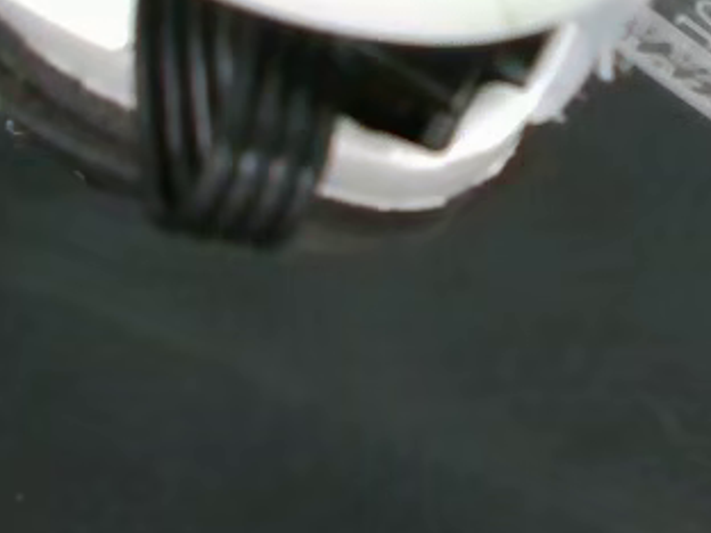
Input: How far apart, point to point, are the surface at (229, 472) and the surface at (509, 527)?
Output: ~0.06 m
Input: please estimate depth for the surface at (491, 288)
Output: 0.28 m from the camera.
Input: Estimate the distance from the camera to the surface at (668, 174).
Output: About 0.30 m.
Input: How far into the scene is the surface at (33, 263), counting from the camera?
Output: 0.25 m, roughly.
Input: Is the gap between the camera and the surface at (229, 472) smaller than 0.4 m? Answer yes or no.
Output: Yes
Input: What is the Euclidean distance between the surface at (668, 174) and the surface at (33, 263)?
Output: Approximately 0.14 m.
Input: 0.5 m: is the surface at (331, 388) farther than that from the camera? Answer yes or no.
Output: No
